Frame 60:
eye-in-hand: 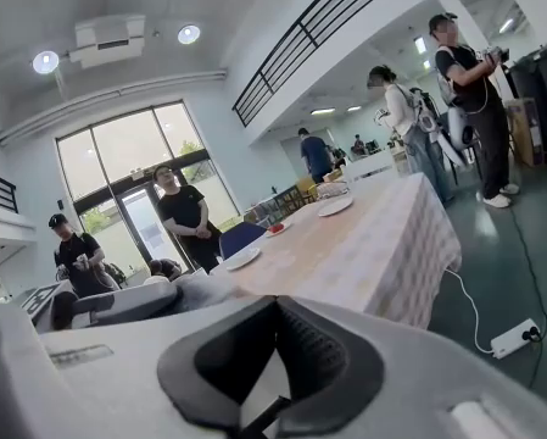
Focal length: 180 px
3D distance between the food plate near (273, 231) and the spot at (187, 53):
565 cm
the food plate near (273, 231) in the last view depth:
84 cm
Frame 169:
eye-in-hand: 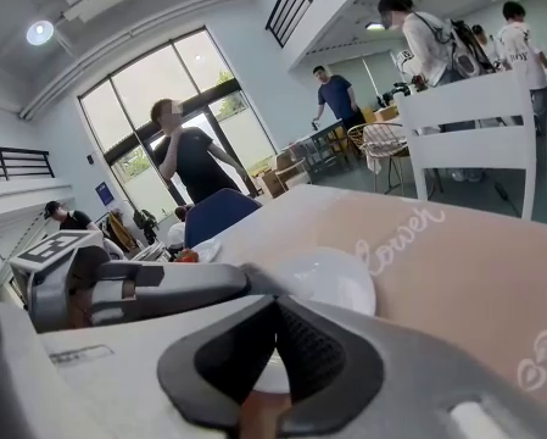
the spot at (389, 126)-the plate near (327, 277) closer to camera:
the plate near (327, 277)
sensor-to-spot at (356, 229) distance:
22 cm
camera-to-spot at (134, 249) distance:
303 cm
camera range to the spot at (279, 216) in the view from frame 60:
399 cm
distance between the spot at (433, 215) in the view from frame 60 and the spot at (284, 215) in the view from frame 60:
358 cm
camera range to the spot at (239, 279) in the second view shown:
13 cm
